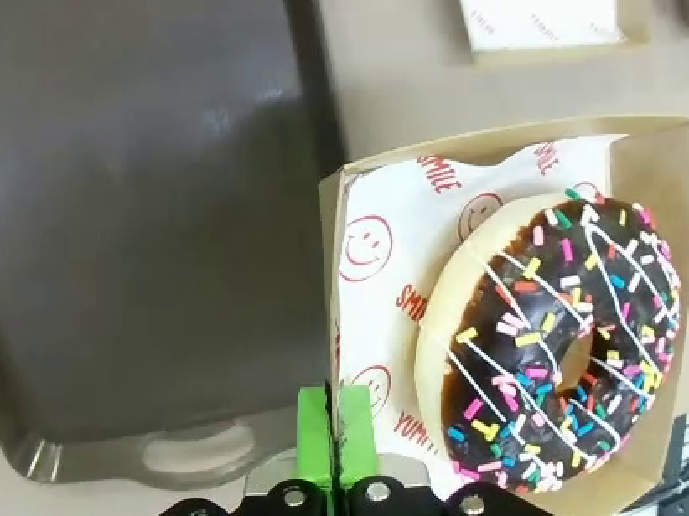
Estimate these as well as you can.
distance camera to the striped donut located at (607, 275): 158 millimeters.
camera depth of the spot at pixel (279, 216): 380 millimeters.
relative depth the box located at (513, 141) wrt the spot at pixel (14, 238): -212 millimeters.
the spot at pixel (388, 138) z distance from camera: 378 millimeters.
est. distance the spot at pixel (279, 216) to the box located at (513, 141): 247 millimeters.
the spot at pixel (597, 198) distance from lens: 156 millimeters.
